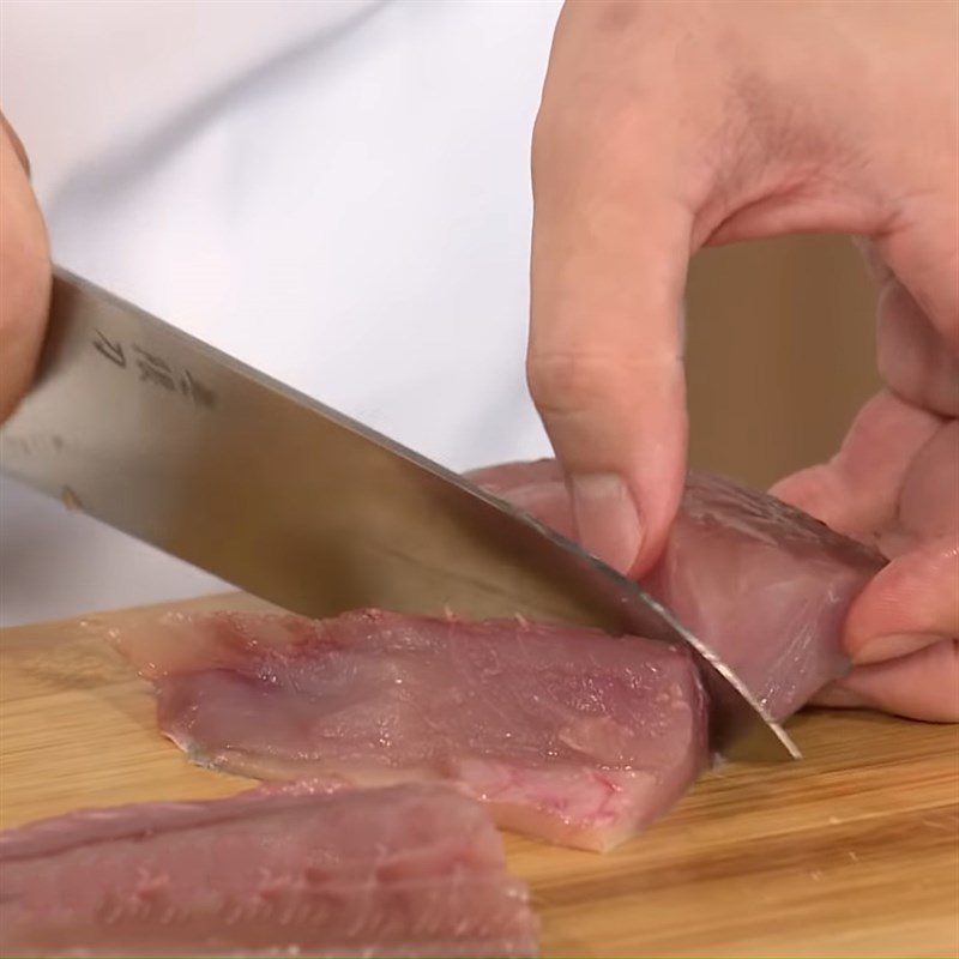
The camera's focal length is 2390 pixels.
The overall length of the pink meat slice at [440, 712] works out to 75mm.
